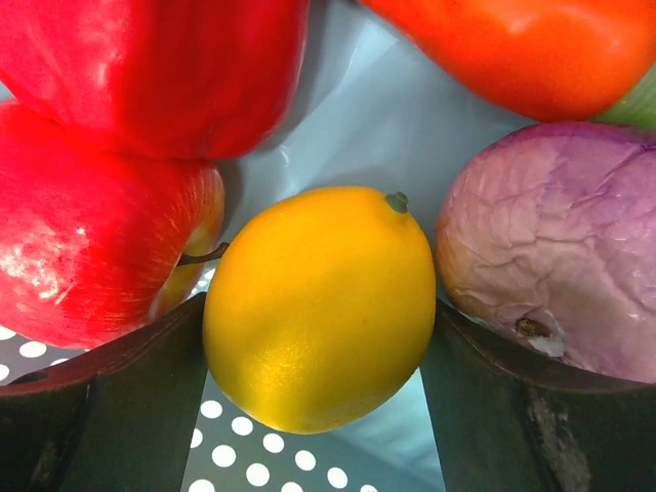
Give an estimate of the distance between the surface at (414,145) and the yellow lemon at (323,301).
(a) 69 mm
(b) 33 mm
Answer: (a)
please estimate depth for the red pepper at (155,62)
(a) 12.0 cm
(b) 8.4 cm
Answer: (b)
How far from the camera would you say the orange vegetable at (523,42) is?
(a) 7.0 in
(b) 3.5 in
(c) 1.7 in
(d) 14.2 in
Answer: (b)
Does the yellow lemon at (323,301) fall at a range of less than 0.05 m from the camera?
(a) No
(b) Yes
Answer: (a)
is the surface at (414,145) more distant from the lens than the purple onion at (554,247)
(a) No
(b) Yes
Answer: (b)
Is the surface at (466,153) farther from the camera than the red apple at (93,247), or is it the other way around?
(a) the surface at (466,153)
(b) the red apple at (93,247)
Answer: (a)
